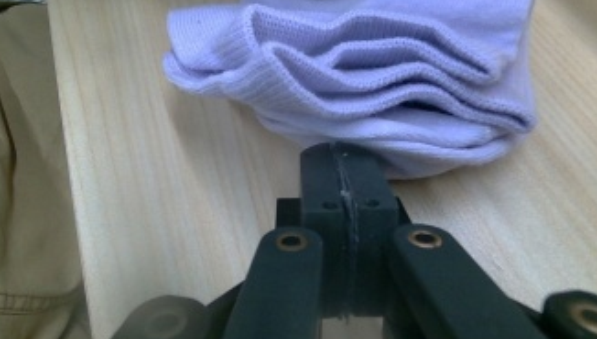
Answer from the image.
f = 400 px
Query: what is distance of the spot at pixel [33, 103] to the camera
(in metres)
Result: approximately 0.236 metres
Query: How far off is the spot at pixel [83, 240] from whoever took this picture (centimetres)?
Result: approximately 11.9 centimetres
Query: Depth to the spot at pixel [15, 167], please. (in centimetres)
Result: approximately 22.1 centimetres
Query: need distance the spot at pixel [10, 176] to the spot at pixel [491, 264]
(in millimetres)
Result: approximately 236 millimetres
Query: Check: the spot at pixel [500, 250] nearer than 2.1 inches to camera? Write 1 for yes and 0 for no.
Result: 0
